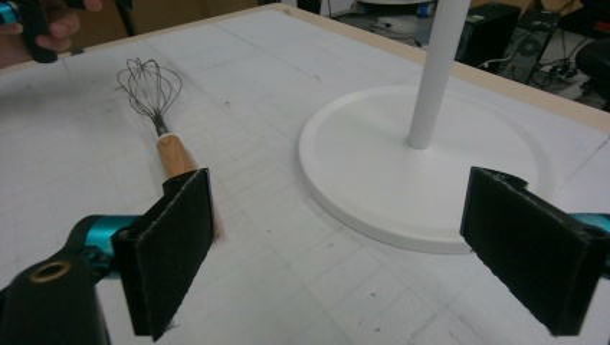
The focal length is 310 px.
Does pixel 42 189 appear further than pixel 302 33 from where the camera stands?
No

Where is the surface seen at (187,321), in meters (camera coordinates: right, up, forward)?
(-0.065, -0.084, 0.174)

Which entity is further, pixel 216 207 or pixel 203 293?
pixel 216 207

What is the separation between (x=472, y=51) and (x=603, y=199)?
150.1 cm

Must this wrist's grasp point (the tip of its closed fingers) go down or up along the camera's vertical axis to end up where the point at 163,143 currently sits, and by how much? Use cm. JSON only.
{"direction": "up", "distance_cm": 3.2}

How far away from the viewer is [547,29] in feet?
4.414

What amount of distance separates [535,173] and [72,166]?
15.39 inches

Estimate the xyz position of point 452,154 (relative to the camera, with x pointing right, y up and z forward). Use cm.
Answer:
(12.2, 1.5, 25.8)

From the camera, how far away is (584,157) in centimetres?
26.4

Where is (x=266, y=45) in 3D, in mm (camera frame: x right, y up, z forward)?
(-59, 201, 493)

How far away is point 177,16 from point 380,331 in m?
1.156

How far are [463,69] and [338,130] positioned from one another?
0.244 m

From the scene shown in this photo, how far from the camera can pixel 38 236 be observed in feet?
0.734

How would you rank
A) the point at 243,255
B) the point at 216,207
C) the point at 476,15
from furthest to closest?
1. the point at 476,15
2. the point at 216,207
3. the point at 243,255

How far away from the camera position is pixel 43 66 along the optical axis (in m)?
0.463

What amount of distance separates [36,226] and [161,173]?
9.4 cm

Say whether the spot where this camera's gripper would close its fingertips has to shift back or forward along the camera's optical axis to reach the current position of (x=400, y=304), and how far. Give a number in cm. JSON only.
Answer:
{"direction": "forward", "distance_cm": 6.4}

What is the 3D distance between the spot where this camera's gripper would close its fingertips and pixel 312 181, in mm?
127

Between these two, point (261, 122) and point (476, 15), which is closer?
point (261, 122)

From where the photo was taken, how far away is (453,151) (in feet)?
0.852

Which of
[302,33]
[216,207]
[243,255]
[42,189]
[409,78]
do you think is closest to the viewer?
[243,255]

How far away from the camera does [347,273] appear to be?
0.192 m

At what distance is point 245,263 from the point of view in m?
0.201

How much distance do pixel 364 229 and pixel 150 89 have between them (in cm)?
32.9

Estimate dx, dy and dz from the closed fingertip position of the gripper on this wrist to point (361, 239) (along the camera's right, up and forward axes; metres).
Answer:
(0.030, -0.039, 0.099)

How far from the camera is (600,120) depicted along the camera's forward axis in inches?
12.16

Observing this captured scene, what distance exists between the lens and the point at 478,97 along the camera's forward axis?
347 mm
